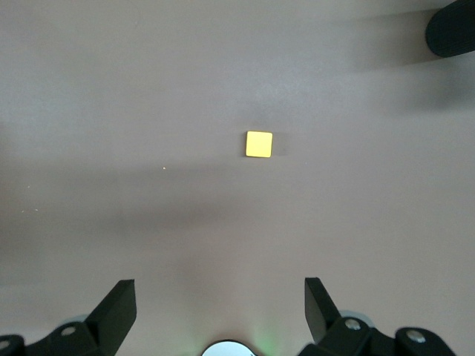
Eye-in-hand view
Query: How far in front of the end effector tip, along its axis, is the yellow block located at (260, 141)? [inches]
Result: 16.6 in
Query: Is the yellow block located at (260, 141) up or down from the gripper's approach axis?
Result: up
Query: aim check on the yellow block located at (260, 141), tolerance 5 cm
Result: no
